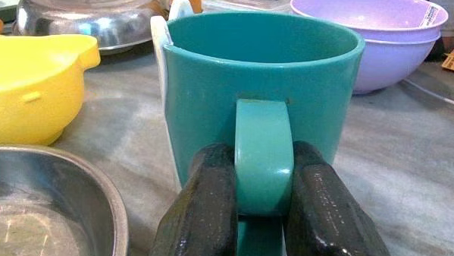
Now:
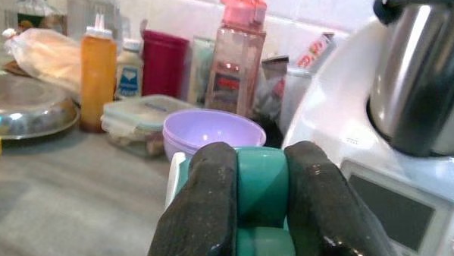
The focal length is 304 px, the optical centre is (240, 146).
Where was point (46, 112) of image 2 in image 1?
[135, 15]
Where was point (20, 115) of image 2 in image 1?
[108, 21]
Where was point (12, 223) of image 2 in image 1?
[133, 146]
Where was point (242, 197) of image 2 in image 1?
moved
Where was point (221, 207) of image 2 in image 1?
on the gripper
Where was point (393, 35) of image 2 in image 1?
out of view
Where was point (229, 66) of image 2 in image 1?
out of view
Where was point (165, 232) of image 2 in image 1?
on the gripper
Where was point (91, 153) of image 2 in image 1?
hidden
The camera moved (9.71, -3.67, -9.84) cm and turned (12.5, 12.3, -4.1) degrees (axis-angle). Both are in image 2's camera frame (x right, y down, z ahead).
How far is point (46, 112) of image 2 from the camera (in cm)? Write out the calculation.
In image 1: (135, 15)
Lens distortion: small
Corrected for the turn = (135, 15) rotated by (-12.5, -12.3, 4.1) degrees = (74, 70)
Parallax in y = 70 - 112 = -42 px
Pixels from centre = 70 - 146 = -76 px
Depth = (focal length * move down - pixels from centre * move ahead) / parallax = (304 * (-3.67) - (-76) * (-9.84)) / (-42) = (-1115.68 - 747.84) / (-42) = -1863.52 / (-42) = 44.4 cm
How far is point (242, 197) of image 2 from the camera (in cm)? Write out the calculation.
In image 1: it moved, so can't triangulate
Estimated depth ~ 8.4 cm
